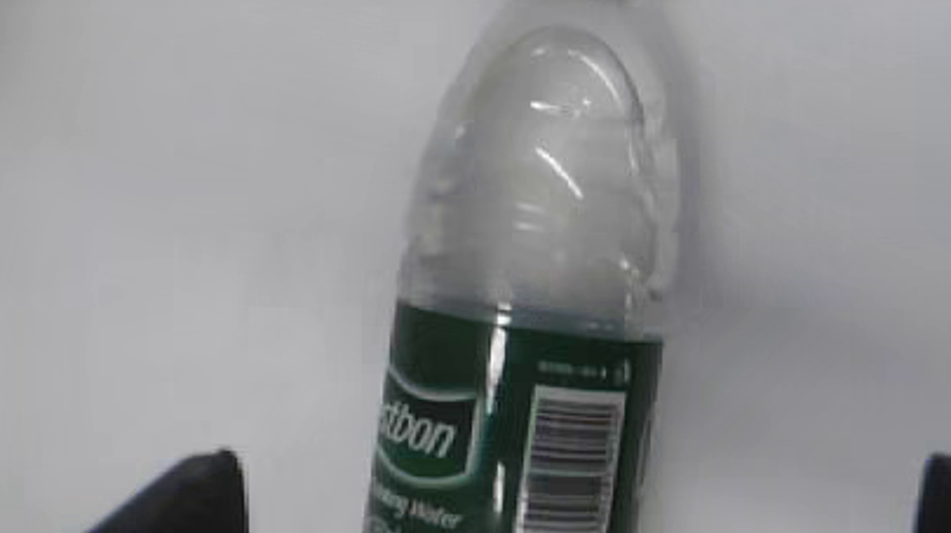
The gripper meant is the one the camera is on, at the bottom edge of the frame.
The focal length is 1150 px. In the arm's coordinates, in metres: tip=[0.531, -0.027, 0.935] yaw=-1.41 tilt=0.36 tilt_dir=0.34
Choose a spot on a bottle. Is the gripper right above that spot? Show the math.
Bottle: pixel (510, 456)
Going straight down, the gripper lands at: (599, 382)
Error right in the picture ≈ -0.017 m
Error up in the picture ≈ -0.015 m
Picture right, in the arm's axes = (cos(yaw), sin(yaw)) = (cos(-1.41), sin(-1.41)) = (0.160, -0.987)
Picture up, in the arm's axes = (-sin(yaw), cos(yaw)) = (0.987, 0.160)
Move = error right × picture right + error up × picture up = -0.017 × (0.160, -0.987) + (-0.015) × (0.987, 0.160) = (-0.018, 0.014) m
Target = tip + move = (0.531, -0.027) + (-0.018, 0.014) = (0.513, -0.013) m
Length of the move = √((-0.018)² + 0.014²) = 0.023 m
Lined up (within 0.02 m)? 0.023 ≥ 0.02, so no
